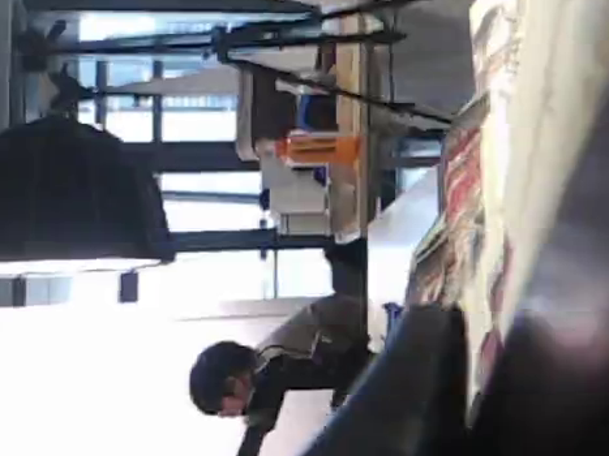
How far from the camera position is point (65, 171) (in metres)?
4.102

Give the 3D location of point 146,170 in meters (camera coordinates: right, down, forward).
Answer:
(-0.538, -0.206, 4.267)

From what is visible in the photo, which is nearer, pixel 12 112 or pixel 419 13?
pixel 419 13

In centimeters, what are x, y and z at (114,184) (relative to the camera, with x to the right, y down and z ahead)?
(-62.0, -15.1, 411.2)

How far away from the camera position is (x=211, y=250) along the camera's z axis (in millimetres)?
4625

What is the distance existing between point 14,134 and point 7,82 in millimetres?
1522

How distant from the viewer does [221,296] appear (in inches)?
179.24

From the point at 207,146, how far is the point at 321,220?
1.027m

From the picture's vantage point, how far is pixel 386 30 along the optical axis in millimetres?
3123

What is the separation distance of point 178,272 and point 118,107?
659 mm

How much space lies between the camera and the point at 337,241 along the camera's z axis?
139.33 inches

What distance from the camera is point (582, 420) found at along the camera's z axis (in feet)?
0.251

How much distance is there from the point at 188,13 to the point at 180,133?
0.485 metres

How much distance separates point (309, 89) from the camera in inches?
138.60

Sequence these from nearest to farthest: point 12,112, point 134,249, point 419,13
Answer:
point 419,13 < point 134,249 < point 12,112

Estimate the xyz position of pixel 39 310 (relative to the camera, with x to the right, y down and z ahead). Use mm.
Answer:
(-913, 280, 4474)

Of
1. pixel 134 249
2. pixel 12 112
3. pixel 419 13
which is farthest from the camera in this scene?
pixel 12 112

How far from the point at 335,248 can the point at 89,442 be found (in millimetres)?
1243

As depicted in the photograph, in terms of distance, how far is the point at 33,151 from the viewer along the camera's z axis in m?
4.178

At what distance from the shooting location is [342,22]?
327.1cm

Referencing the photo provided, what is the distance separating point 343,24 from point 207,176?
4.725 ft

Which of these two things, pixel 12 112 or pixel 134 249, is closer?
pixel 134 249
